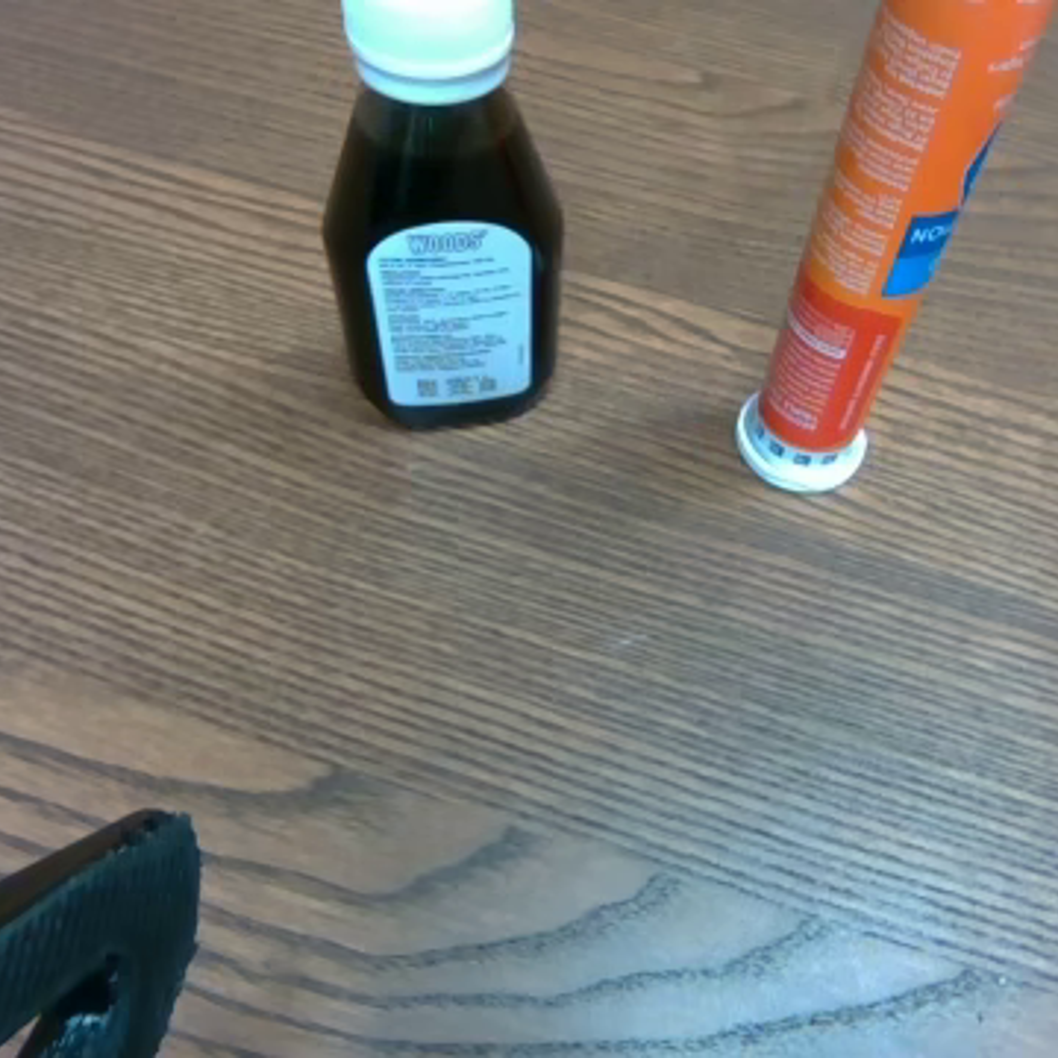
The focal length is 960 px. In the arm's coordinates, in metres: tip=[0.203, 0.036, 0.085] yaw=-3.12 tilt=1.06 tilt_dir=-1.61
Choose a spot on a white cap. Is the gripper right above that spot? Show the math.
White cap: pixel (433, 45)
Where the gripper would land: (580, 1012)
Offset right in the image ~ -0.039 m
Offset up in the image ~ 0.139 m
Image right, in the arm's axes = (cos(yaw), sin(yaw)) = (cos(-3.12), sin(-3.12)) = (-1.000, -0.022)
Image up, in the arm's axes = (-sin(yaw), cos(yaw)) = (0.022, -1.000)
Move = offset right * image right + offset up * image up = -0.039 * (-1.000, -0.022) + 0.139 * (0.022, -1.000) = (0.042, -0.138) m
Goal = tip + move = (0.203, 0.036) + (0.042, -0.138) = (0.245, -0.102) m
Length of the move = sqrt(0.042**2 + (-0.138)**2) = 0.144 m
Lined up (within 0.02 m)? 0.144 >= 0.02, so no
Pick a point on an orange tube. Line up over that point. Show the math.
Orange tube: pixel (950, 48)
Where the gripper would land: (580, 1012)
Offset right in the image ~ 0.046 m
Offset up in the image ~ 0.125 m
Image right, in the arm's axes = (cos(yaw), sin(yaw)) = (cos(-3.12), sin(-3.12)) = (-1.000, -0.022)
Image up, in the arm's axes = (-sin(yaw), cos(yaw)) = (0.022, -1.000)
Move = offset right * image right + offset up * image up = 0.046 * (-1.000, -0.022) + 0.125 * (0.022, -1.000) = (-0.043, -0.126) m
Goal = tip + move = (0.203, 0.036) + (-0.043, -0.126) = (0.160, -0.090) m
Length of the move = sqrt((-0.043)**2 + (-0.126)**2) = 0.133 m
Lined up before moving (within 0.02 m)? 0.133 >= 0.02, so no
